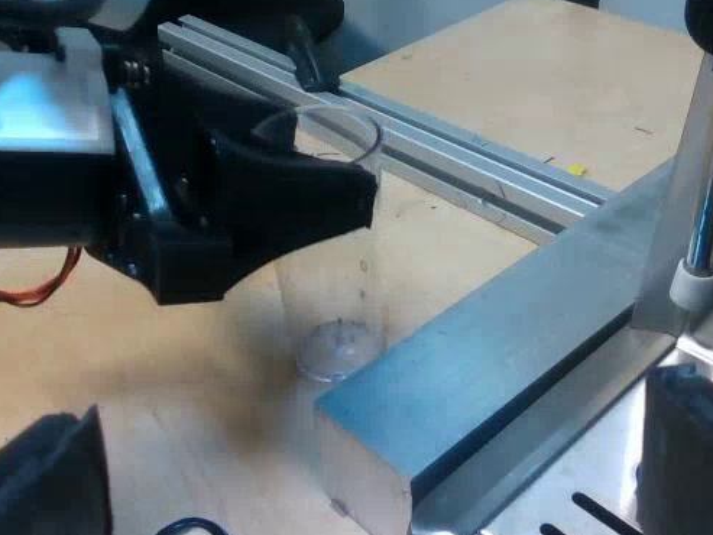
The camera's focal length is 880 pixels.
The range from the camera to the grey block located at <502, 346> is 32.8 cm.
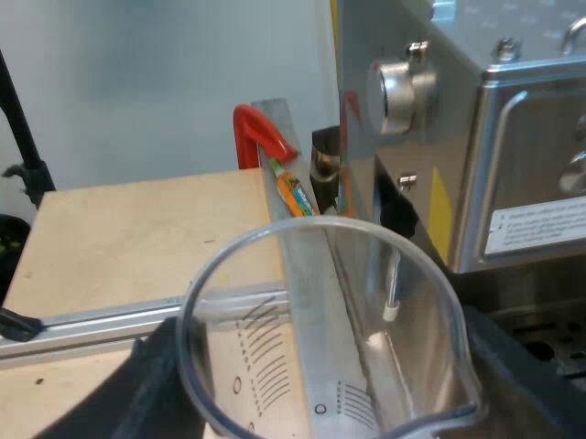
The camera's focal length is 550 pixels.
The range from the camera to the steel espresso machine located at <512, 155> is 21.6 cm.
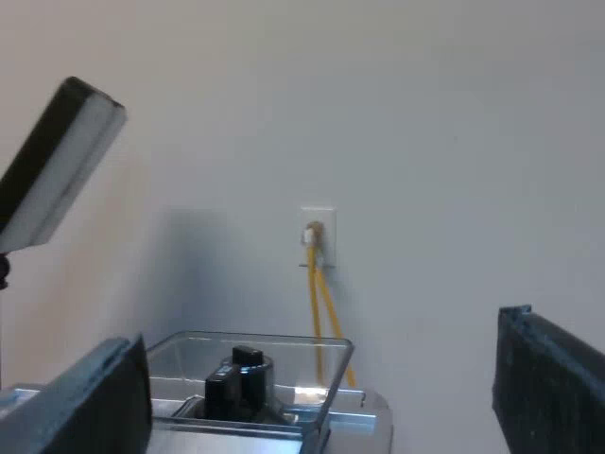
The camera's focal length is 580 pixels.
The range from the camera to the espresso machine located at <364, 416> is 42.0 cm.
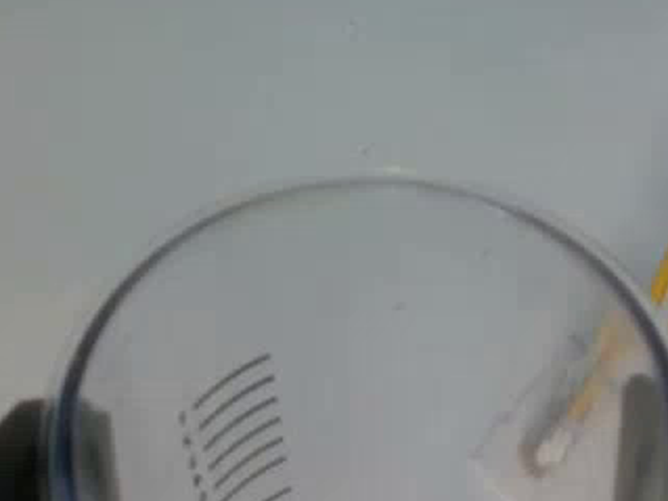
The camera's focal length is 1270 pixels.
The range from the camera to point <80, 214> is 92.3 cm.
